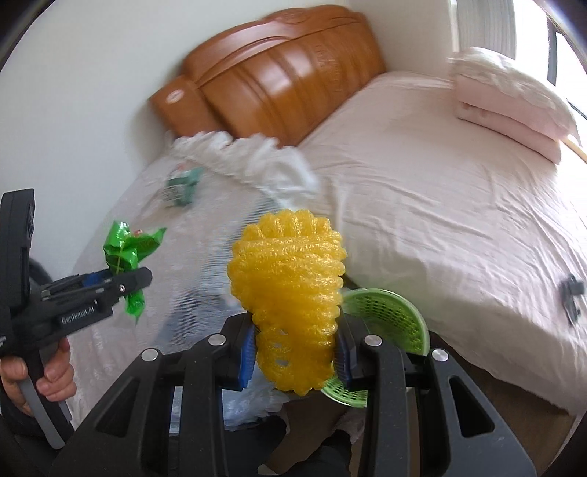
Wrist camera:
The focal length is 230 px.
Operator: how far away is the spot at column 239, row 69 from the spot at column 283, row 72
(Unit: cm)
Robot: 19.0 cm
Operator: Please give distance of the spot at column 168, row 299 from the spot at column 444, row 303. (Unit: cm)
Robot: 56.9 cm
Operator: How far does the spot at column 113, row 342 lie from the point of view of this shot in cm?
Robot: 27.0 cm
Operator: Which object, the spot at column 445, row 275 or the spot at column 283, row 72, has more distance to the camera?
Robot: the spot at column 283, row 72
